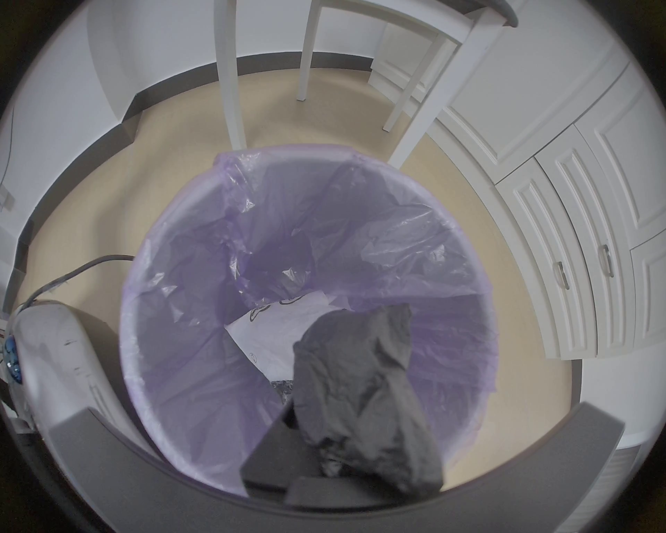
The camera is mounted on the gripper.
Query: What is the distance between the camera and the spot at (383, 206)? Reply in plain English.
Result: The distance from the camera to the spot at (383, 206) comes out to 12.6 cm.
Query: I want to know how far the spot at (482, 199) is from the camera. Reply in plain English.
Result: The spot at (482, 199) has a depth from the camera of 54.8 cm.
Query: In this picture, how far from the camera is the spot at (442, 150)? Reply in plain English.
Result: In camera coordinates, the spot at (442, 150) has a depth of 59.1 cm.
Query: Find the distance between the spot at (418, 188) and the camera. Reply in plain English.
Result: The spot at (418, 188) appears at a camera distance of 11.3 cm.
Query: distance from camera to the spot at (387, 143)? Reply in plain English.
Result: The depth of the spot at (387, 143) is 50.8 cm.
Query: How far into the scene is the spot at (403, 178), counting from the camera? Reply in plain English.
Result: The spot at (403, 178) is at a depth of 11.3 cm.
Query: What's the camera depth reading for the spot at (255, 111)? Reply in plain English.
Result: Judging by eye, the spot at (255, 111) is 43.7 cm from the camera.
